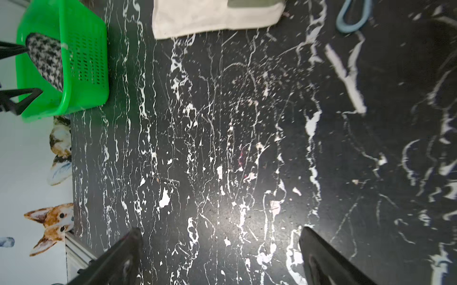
alignment offset from the gripper's centerline to the off-white work glove: Left by 2.0 centimeters, up by 14.3 centimeters.
the off-white work glove forward separation from the jaw tips along the gripper's pointing direction: 24.2 centimeters.
